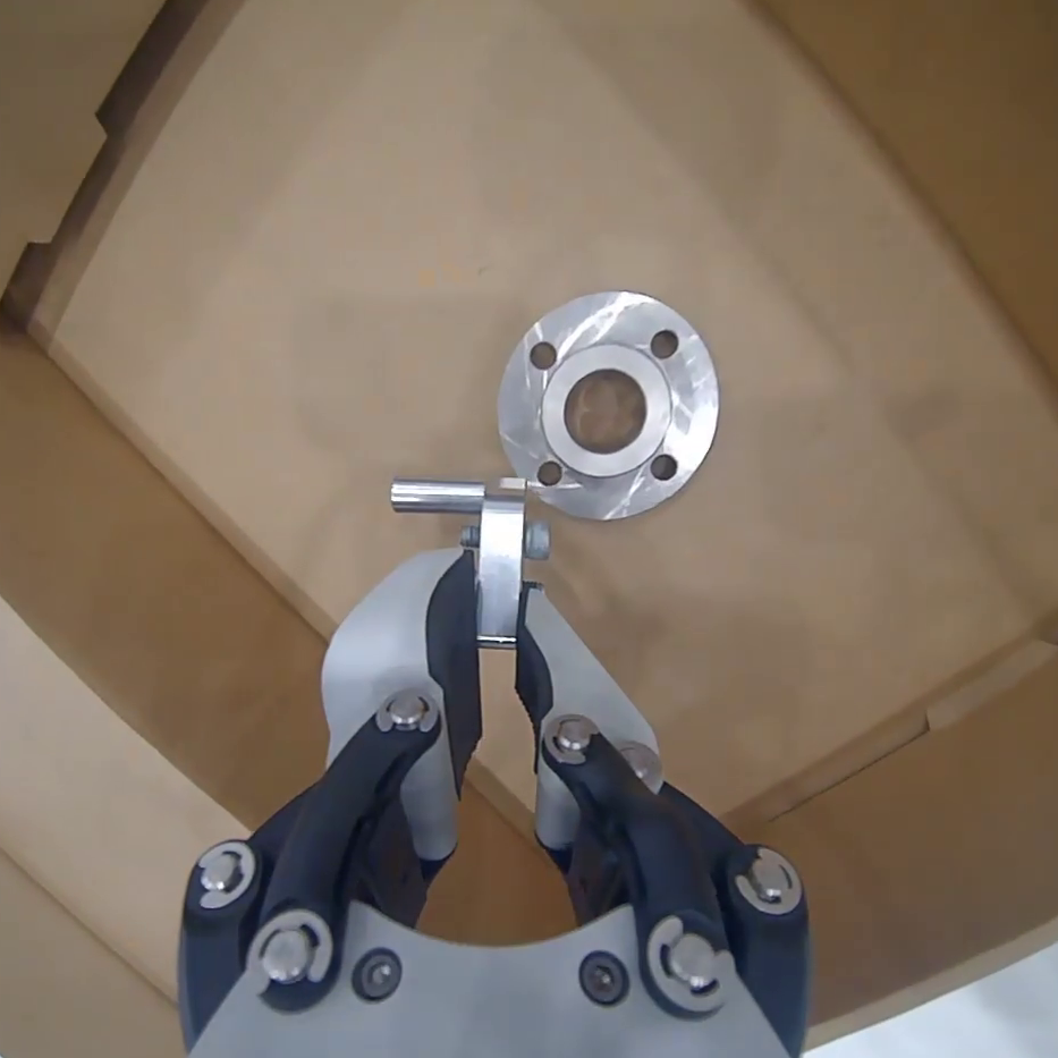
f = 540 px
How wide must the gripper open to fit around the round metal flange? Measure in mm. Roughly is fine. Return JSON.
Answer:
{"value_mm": 58}
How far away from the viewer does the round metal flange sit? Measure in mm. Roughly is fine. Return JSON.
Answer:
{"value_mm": 148}
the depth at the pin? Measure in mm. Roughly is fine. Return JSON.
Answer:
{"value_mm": 127}
